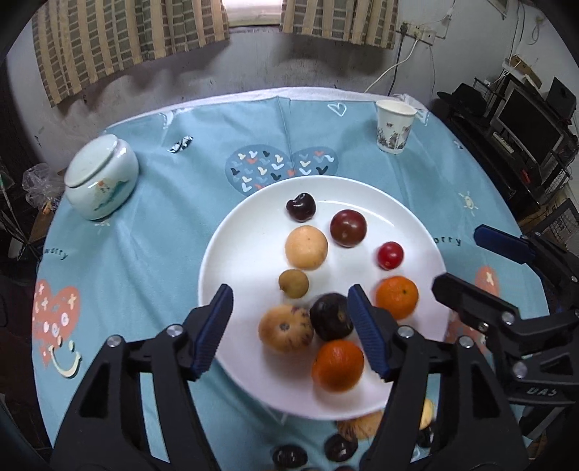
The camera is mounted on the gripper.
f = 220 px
(1) For my depth test, please say which of the white plate near column 253, row 362 and the round worktop near column 152, row 232 is the farther object.
Solution: round worktop
(2) Which is further into the scene, the lidded ceramic jar near column 101, row 178 or the paper cup near column 394, row 127?
Solution: paper cup
(3) Work out whether pixel column 347, row 160 or the dark red plum near column 348, row 228 is the more distant one.
Solution: pixel column 347, row 160
(4) Distance of the dark cherry near column 301, row 207 from the lens, in centimeters? Number only.
Solution: 24.0
(5) Distance of the pale round fruit near column 306, row 247 from the lens, in centimeters? Number only.
Solution: 20.9
(6) What's the front-to-back distance from pixel column 364, row 236 to pixel column 393, row 182, relative to the camera, in centimeters? Number only.
Solution: 8.1
(7) am i right that pixel column 362, row 303 is further from camera than pixel column 136, row 117
Solution: Nope
(8) Need to know the nearer one: pixel column 100, row 218 or pixel column 362, row 145.
Solution: pixel column 100, row 218
